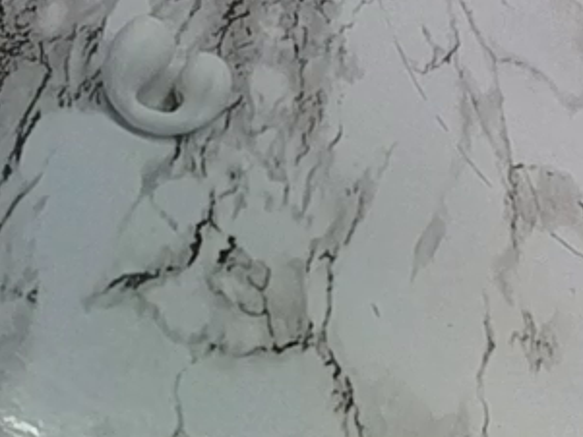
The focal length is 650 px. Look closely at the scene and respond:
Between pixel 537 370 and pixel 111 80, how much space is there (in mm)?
128

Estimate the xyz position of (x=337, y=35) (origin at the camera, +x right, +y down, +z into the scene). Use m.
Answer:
(0.013, -0.050, 0.174)

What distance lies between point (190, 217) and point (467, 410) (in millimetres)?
79

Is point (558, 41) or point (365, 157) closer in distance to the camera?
point (365, 157)

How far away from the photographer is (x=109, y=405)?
0.365 feet

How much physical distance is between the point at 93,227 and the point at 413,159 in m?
0.085

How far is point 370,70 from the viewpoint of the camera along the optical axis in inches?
6.87

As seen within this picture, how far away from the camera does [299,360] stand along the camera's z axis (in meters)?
0.132

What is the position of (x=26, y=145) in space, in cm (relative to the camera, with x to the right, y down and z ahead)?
(-5.2, -1.5, 12.2)

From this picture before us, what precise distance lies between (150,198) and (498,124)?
11.3 centimetres

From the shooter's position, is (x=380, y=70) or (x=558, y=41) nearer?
(x=380, y=70)

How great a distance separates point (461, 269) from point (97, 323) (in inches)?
3.64

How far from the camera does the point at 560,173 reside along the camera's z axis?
199mm

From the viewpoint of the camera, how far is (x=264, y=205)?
0.142m

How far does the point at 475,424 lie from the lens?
0.148 meters

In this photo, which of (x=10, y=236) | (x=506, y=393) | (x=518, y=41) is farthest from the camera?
(x=518, y=41)

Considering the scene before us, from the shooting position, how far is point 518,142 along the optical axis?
0.637 feet

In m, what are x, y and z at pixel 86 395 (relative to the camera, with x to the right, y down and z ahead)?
(-0.037, 0.031, 0.110)

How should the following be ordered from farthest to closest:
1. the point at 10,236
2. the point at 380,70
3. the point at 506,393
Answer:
the point at 380,70
the point at 506,393
the point at 10,236

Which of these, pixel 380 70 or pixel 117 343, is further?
pixel 380 70

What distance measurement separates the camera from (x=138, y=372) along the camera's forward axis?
0.380 feet

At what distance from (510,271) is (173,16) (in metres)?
0.109

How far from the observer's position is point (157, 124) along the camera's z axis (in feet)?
0.436
